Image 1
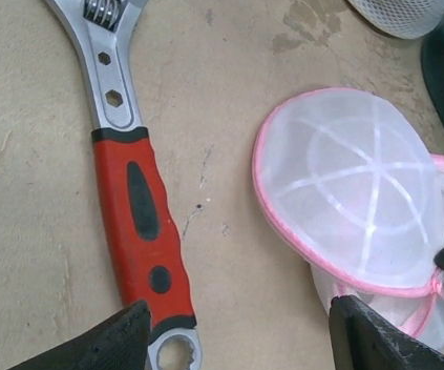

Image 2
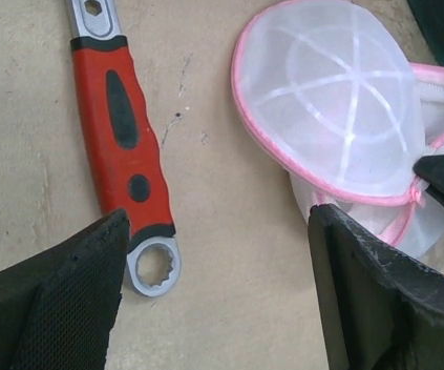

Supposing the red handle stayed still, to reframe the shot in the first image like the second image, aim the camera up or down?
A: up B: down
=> B: down
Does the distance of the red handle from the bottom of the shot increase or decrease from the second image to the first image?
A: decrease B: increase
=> A: decrease
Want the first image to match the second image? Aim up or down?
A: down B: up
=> A: down
